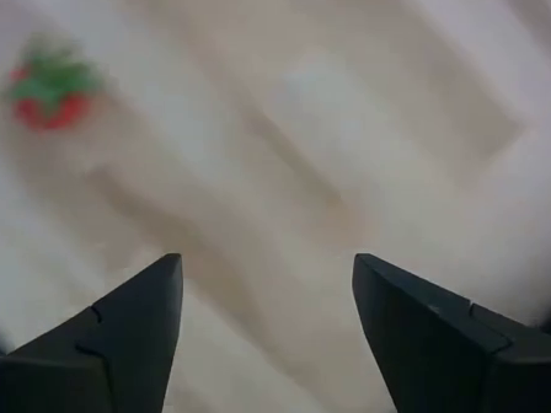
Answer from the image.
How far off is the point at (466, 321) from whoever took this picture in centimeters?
approx. 7.2 centimetres
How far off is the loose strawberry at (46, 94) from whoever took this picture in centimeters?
approx. 16.3 centimetres
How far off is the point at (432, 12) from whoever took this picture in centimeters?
approx. 20.1 centimetres
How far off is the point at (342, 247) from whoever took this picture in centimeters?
approx. 21.2 centimetres
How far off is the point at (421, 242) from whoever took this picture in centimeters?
approx. 21.5 centimetres
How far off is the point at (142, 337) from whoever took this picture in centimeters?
approx. 6.9 centimetres
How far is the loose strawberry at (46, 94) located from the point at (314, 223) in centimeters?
approx. 13.9 centimetres
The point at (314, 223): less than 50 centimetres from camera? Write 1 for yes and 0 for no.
1
